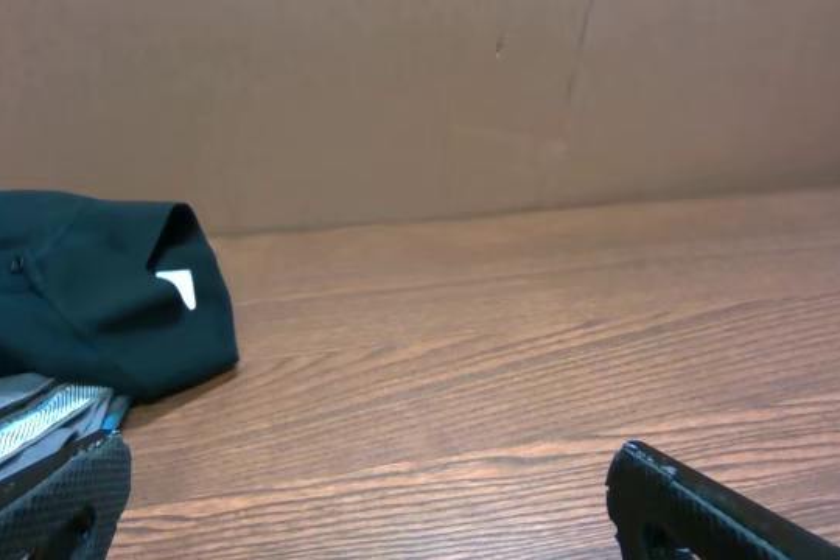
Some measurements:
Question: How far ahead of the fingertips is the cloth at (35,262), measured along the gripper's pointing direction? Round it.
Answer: That'd be 21 centimetres.

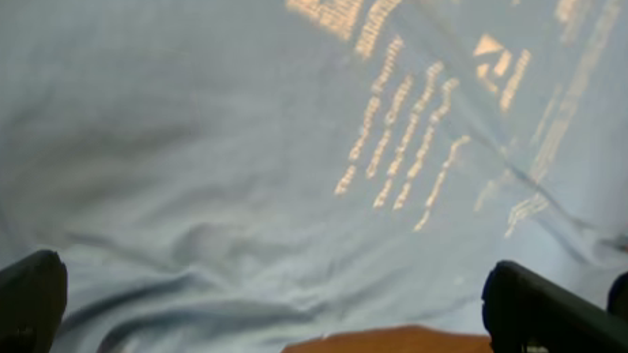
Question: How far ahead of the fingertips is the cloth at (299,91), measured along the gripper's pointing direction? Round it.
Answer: That'd be 18 centimetres.

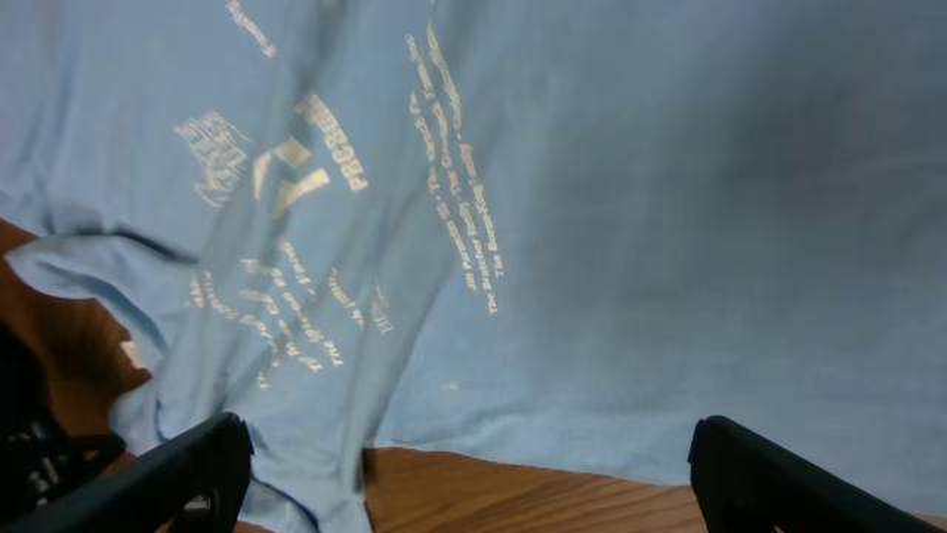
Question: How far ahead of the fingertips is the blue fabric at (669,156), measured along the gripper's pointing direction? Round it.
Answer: That'd be 12 centimetres.

